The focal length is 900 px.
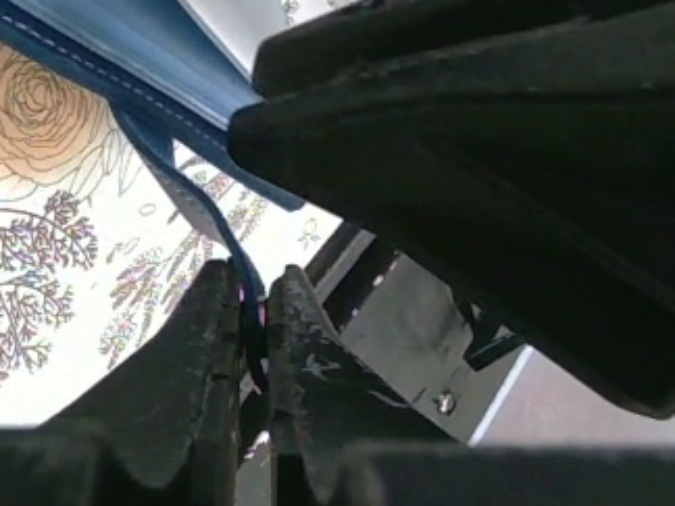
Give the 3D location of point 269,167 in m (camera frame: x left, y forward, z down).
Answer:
(0.011, 0.140, -0.014)

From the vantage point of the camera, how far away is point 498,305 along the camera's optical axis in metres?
0.14

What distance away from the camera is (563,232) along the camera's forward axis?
0.13 metres

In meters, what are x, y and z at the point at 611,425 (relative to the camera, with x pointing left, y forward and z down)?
(-0.162, 0.561, 0.102)

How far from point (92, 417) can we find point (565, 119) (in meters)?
0.07

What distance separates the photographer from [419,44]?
138 mm

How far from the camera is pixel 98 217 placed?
219 millimetres

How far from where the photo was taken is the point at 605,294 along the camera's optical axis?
0.434ft

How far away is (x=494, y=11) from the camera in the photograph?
13.2cm

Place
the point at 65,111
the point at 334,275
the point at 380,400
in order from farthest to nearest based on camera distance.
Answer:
the point at 334,275
the point at 65,111
the point at 380,400

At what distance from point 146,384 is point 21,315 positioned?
0.13 meters

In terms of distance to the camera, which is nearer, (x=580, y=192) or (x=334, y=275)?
(x=580, y=192)

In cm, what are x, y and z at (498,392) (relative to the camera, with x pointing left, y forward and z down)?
(-7.2, 42.3, 6.2)

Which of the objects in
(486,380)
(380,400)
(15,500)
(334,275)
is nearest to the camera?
(15,500)

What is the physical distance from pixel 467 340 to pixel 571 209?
26.7cm

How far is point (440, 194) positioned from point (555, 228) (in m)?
0.02

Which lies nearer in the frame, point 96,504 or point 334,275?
point 96,504

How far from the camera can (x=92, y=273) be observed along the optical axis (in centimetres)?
22.2

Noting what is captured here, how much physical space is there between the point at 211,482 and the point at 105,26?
0.321 feet

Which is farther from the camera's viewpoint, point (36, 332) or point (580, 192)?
point (36, 332)

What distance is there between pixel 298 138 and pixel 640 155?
48 mm

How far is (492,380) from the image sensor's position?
1.358 ft

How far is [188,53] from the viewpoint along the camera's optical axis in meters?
0.16
